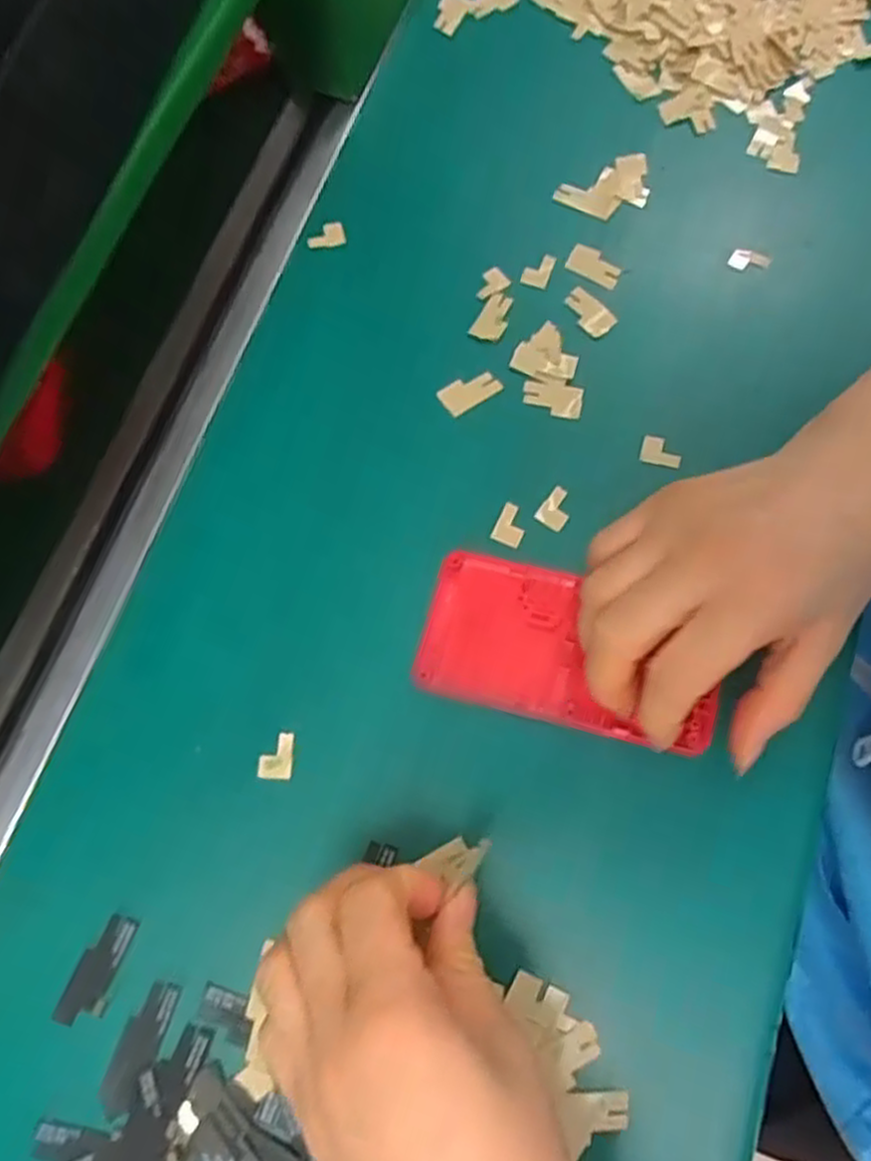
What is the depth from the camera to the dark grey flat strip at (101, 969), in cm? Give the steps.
Edges: (121, 914), (68, 1026)
True span across the view ≈ 4.7 cm
Span in pixels = sqrt((121 - 68)^2 + (1026 - 914)^2) = 124 px
Focal length ≈ 760 px
Depth = focal length * true span / span in pixels = 760 * 4.7 / 124 = 28.8 cm
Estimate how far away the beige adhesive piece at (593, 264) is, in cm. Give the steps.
Edges: (569, 253), (619, 278)
True span across the view ≈ 2.8 cm
Span in pixels = sqrt((619 - 569)^2 + (278 - 253)^2) = 56 px
Depth = focal length * true span / span in pixels = 760 * 2.8 / 56 = 38.0 cm
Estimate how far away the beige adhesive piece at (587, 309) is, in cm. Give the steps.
Edges: (569, 293), (608, 331)
True span across the view ≈ 2.7 cm
Span in pixels = sqrt((608 - 569)^2 + (331 - 293)^2) = 54 px
Depth = focal length * true span / span in pixels = 760 * 2.7 / 54 = 38.0 cm
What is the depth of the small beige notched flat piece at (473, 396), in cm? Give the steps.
Edges: (442, 407), (494, 376)
True span across the view ≈ 2.9 cm
Span in pixels = sqrt((494 - 442)^2 + (407 - 376)^2) = 61 px
Depth = focal length * true span / span in pixels = 760 * 2.9 / 61 = 36.1 cm
